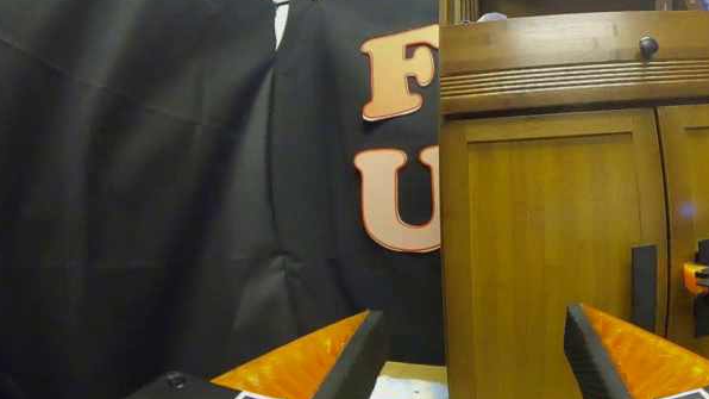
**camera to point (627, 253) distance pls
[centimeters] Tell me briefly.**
About 37.0 centimetres.

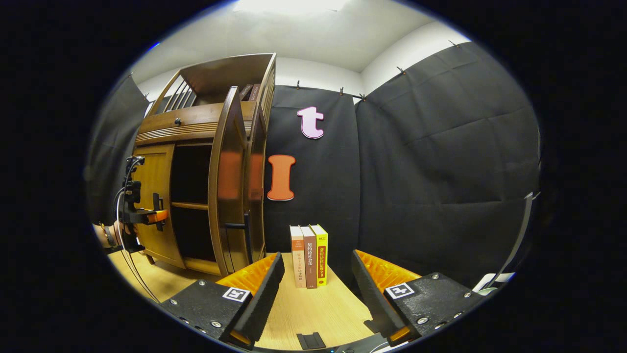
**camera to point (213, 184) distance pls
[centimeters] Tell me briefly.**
About 14.5 centimetres.

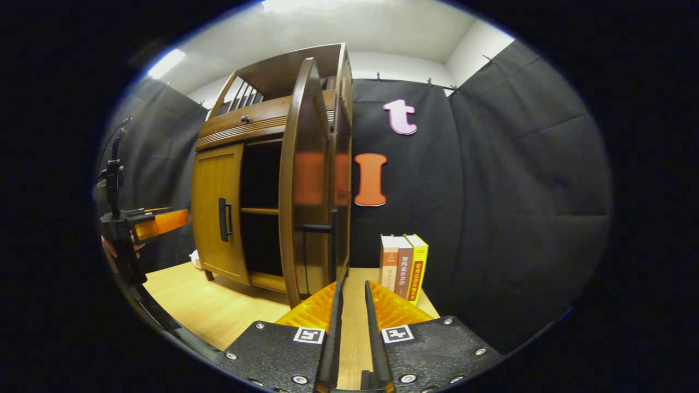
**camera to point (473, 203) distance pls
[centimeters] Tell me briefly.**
About 79.3 centimetres.

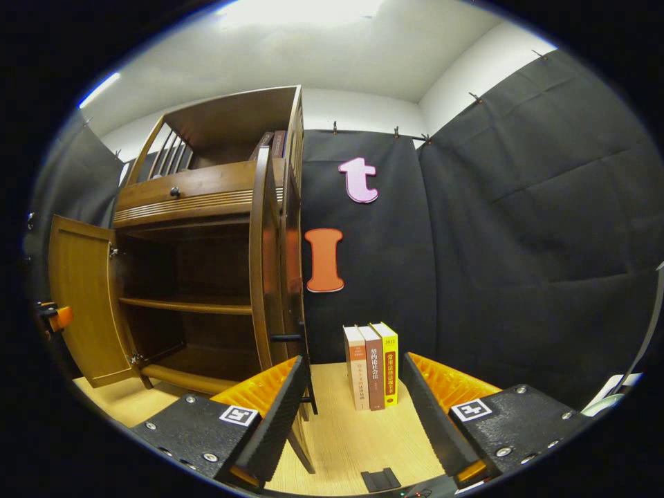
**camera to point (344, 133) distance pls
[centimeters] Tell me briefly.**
About 117.8 centimetres.

